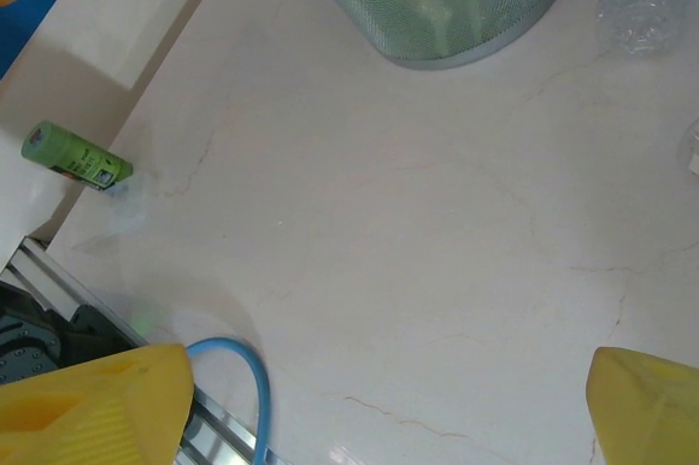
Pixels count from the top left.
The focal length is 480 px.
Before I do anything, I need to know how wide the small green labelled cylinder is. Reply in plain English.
48 millimetres
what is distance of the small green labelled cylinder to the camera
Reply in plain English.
543 millimetres from the camera.
